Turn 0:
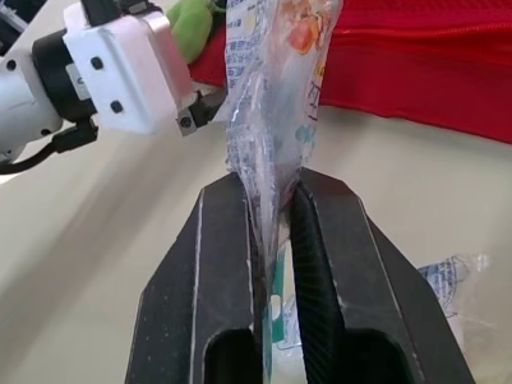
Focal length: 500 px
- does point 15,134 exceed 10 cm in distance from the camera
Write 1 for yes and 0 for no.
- 1
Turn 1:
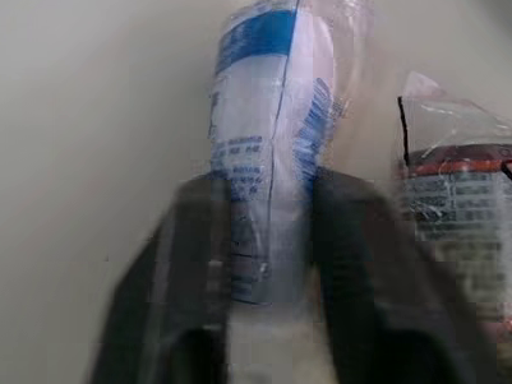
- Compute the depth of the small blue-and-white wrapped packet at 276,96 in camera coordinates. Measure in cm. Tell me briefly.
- About 8.9 cm from the camera.
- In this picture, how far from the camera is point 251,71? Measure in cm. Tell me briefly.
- It's about 9.3 cm away.
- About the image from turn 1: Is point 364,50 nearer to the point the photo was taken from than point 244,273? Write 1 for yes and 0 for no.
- 0
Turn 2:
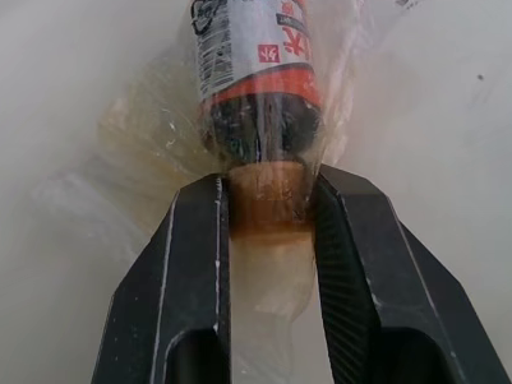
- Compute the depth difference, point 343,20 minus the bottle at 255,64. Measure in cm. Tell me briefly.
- 2.6 cm more distance.
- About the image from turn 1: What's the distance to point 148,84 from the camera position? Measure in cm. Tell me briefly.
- Close to 11.1 cm.
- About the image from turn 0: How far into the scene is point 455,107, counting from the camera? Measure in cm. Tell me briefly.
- Its depth is about 19.9 cm.
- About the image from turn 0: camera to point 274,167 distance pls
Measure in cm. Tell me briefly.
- Roughly 8.1 cm from the viewpoint.
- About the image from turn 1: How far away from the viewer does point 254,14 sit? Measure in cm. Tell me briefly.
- It's roughly 9.8 cm from the lens.
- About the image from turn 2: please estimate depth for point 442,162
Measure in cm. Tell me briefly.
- About 11.2 cm from the camera.
